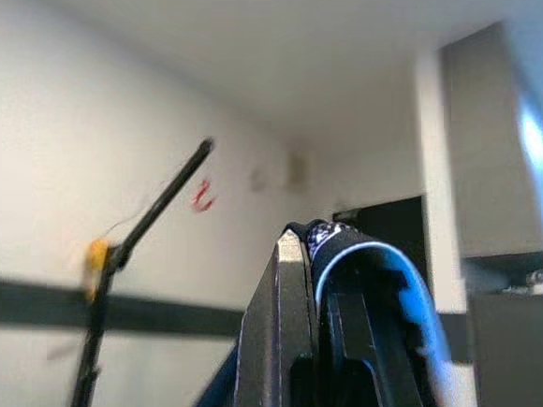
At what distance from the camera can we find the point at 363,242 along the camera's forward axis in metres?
0.075

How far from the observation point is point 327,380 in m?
0.064

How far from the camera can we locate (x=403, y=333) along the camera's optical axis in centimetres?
7.1

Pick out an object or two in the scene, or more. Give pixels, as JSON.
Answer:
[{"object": "blue hanger", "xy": [413, 298]}]

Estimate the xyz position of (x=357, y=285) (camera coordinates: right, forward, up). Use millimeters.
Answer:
(17, 75, -16)

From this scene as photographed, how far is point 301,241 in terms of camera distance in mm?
90

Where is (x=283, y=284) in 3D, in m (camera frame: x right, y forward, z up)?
(0.002, 0.075, -0.016)

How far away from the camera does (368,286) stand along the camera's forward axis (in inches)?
3.01

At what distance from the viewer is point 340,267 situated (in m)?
0.076

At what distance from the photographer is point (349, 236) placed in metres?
0.079

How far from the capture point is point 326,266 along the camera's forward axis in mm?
75
